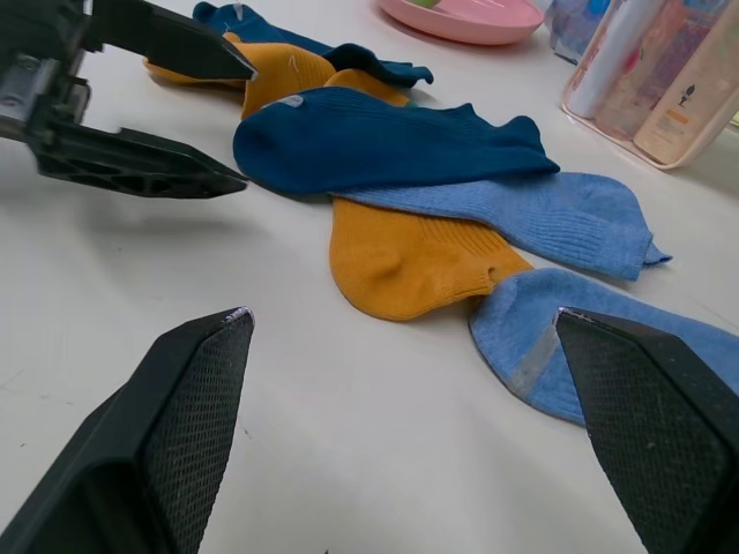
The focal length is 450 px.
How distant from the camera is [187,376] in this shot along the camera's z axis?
0.222ft

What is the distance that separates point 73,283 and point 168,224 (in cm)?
4.7

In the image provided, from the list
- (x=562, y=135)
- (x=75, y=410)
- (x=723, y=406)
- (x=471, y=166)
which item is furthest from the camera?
(x=562, y=135)

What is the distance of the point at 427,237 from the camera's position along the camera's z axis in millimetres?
224

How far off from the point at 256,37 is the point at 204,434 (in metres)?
0.36

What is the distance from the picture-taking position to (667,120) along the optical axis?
0.33 metres

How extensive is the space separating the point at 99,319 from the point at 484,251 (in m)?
0.17

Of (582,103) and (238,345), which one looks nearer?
(238,345)

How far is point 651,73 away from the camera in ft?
1.08

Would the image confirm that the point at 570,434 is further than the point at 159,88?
No

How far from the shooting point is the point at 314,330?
0.592 ft

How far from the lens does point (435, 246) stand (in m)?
0.22

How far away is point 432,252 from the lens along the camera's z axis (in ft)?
0.70

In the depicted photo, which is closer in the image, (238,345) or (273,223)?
(238,345)

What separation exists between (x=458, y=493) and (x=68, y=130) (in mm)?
184

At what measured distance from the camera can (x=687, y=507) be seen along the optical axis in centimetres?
6.3

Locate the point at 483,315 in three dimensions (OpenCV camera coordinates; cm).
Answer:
(4.8, 1.7, 19.2)

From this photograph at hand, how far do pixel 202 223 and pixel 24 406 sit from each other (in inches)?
4.00

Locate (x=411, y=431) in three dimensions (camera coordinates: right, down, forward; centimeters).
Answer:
(1.5, 5.5, 15.8)

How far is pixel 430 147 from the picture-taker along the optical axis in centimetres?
26.6

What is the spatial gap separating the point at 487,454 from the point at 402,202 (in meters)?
0.13

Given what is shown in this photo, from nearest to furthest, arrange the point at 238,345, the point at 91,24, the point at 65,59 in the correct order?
the point at 238,345
the point at 65,59
the point at 91,24

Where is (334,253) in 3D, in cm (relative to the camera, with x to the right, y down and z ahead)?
(-1.7, -1.0, 20.8)
